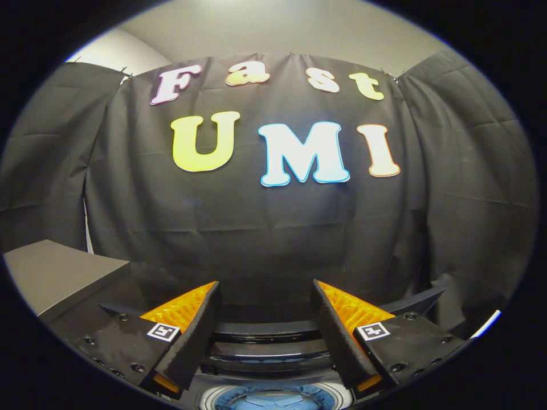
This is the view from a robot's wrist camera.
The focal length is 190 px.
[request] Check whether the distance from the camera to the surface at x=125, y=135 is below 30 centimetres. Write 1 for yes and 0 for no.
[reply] 0
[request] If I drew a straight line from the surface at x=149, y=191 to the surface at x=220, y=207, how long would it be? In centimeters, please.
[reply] 33.8
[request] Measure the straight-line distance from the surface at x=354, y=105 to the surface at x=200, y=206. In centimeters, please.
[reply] 89.3
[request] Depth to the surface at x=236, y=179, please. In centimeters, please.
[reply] 72.2
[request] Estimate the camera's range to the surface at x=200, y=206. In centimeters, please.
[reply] 71.6
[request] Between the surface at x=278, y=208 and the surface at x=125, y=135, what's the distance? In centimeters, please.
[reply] 84.7
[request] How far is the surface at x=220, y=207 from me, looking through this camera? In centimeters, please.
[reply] 71.8
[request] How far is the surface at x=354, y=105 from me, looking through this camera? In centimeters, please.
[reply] 72.8
